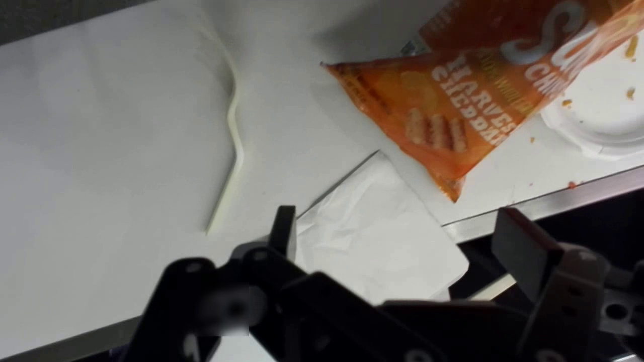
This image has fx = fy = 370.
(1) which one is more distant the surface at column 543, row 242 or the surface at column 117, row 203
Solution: I think the surface at column 117, row 203.
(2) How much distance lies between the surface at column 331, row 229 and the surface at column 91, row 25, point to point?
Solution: ~20.6cm
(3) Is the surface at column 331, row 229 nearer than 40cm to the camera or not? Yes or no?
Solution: yes
